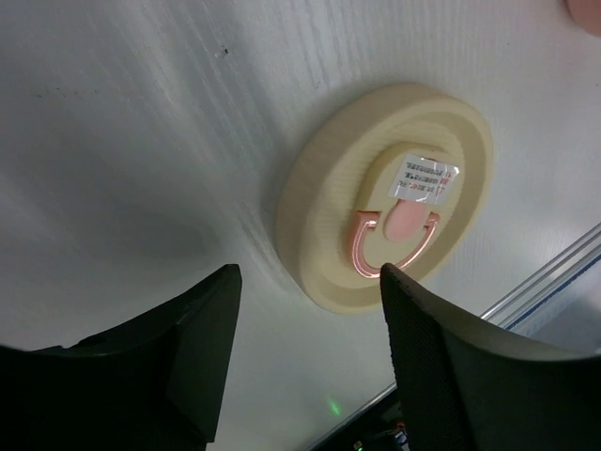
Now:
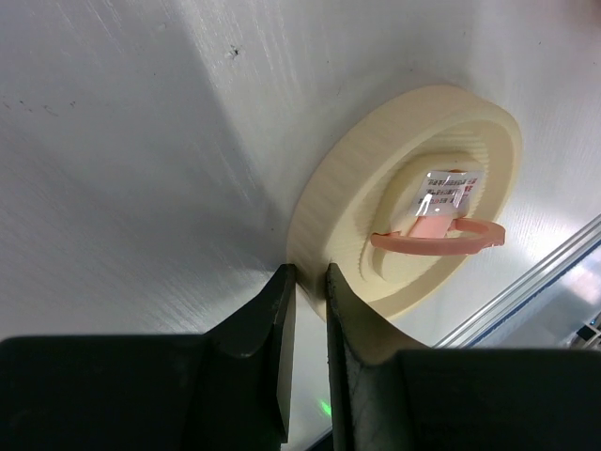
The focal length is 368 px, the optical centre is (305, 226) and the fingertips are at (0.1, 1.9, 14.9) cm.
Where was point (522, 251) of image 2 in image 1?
[525, 249]
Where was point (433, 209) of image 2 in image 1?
[412, 194]
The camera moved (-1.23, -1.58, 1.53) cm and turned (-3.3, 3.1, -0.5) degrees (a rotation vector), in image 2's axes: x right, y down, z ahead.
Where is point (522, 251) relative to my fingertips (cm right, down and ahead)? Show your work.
Same point in image 1: (525, 249)
Lens distortion: small
Corrected for the turn = (525, 249) rotated by (3.3, -3.1, 0.5) degrees = (498, 229)
Disparity in x = 498 - 522 = -24 px
Pixels from centre = 498 - 305 = 193 px
Depth = (focal length · move right - pixels from centre · move ahead) / disparity = (368 · (-1.23) - 193 · 1.53) / (-24) = (-452.64 - 295.29) / (-24) = -747.93 / (-24) = 31.2 cm
Right of the camera ≈ 18.6 cm
Down from the camera ≈ 2.2 cm
From the fingertips = (right, down, depth) - fingertips = (18.6, 2.2, 31.2) - (0.1, 1.9, 14.9) = (18.5, 0.3, 16.3) cm
Would the fingertips close on that exact spot? no
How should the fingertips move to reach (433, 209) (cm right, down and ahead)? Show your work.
Same point in image 1: (412, 194)
Lens distortion: small
Corrected for the turn = (412, 194) rotated by (3.3, -3.1, 0.5) degrees = (392, 174)
Disparity in x = 392 - 433 = -41 px
Pixels from centre = 392 - 305 = 87 px
Depth = (focal length · move right - pixels from centre · move ahead) / disparity = (368 · (-1.23) - 87 · 1.53) / (-41) = (-452.64 - 133.11) / (-41) = -585.75 / (-41) = 14.3 cm
Right of the camera = (x - centre x) · depth / focal length = (433 - 305) · 14.3 / 368 = 5.0 cm
Down from the camera = (y - centre y) · depth / focal length = (209 - 226) · 14.3 / 368 = -0.7 cm
From the fingertips = (right, down, depth) - fingertips = (5.0, -0.7, 14.3) - (0.1, 1.9, 14.9) = (4.9, -2.6, -0.6) cm
Would the fingertips close on that exact spot? no
